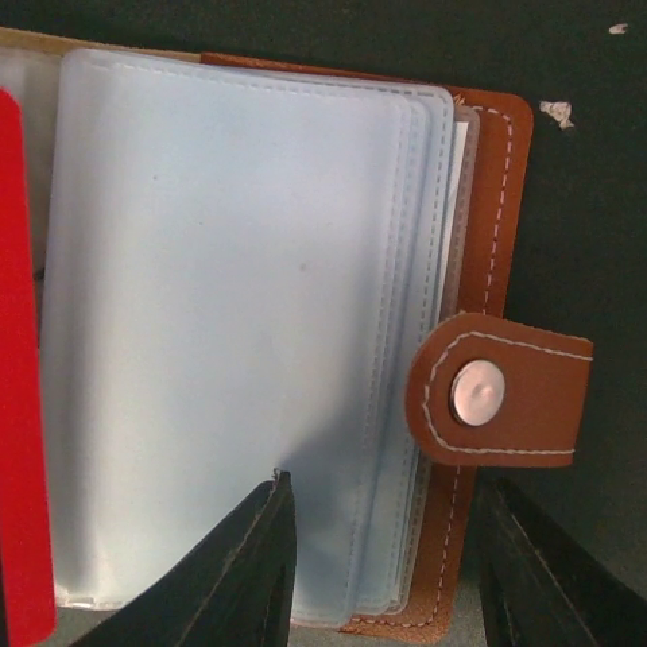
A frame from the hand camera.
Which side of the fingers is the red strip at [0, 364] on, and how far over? left by 5.9 cm
